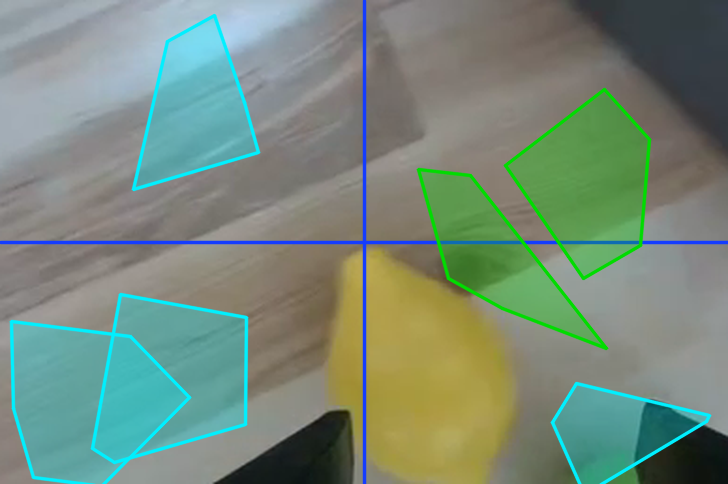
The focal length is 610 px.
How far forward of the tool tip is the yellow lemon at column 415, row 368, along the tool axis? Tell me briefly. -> Roughly 25 mm ahead of the tips.
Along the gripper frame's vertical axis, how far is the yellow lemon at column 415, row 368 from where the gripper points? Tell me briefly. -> That's 2 mm up, gripper frame.
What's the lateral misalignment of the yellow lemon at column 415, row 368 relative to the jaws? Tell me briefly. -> Roughly 15 mm to the left.
